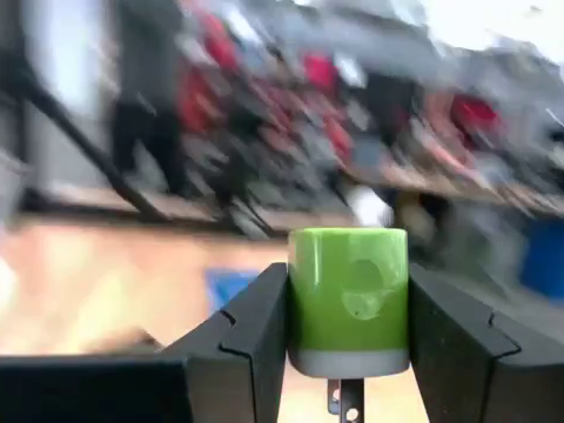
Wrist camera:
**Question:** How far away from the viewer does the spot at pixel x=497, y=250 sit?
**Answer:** Maybe 312.5 centimeters.

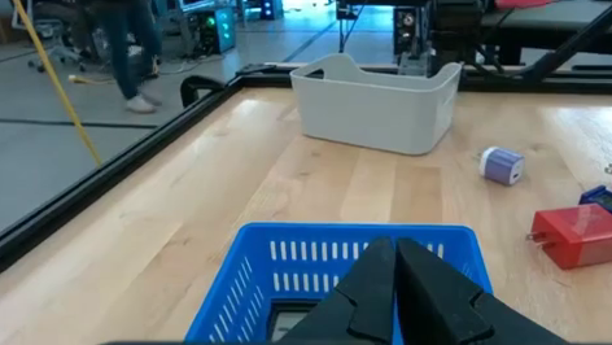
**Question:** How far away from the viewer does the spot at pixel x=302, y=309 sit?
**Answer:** Maybe 27.5 centimeters.

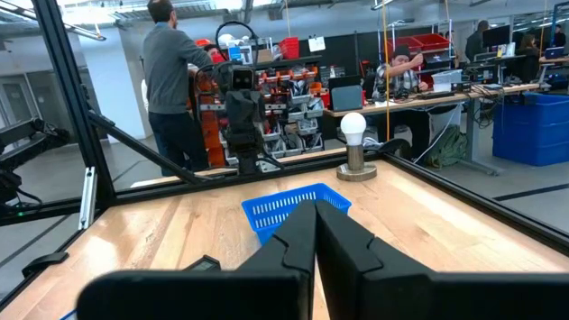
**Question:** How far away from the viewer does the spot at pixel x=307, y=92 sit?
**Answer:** Maybe 235.4 centimeters.

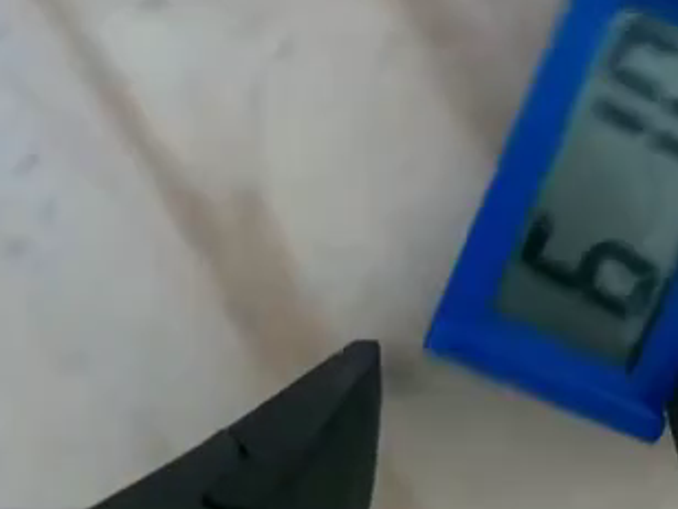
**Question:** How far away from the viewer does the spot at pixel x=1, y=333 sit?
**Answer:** Maybe 12.5 centimeters.

